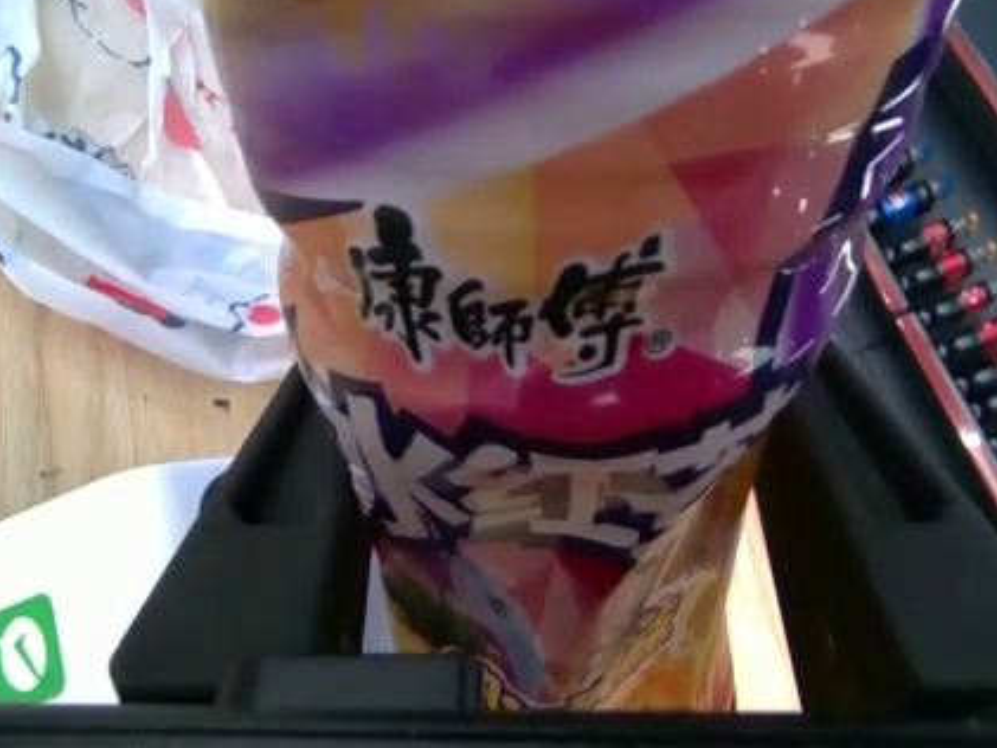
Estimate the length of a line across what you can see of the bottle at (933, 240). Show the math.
Real size: about 21.1 cm
Edge pixels: (889, 264), (977, 217)
Size in the image = sqrt((977 - 889)^2 + (264 - 217)^2) = 100 px
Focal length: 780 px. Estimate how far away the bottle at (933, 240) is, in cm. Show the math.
Distance from the camera = focal length * real size / size in the image = 780 * 21.1 / 100 = 164.6 cm
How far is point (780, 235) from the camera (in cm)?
6.3
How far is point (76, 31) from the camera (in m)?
0.266
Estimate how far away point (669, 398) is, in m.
0.071
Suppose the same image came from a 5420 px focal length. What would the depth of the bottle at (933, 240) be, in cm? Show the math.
Distance from the camera = focal length * real size / size in the image = 5420 * 21.1 / 100 = 1143.6 cm
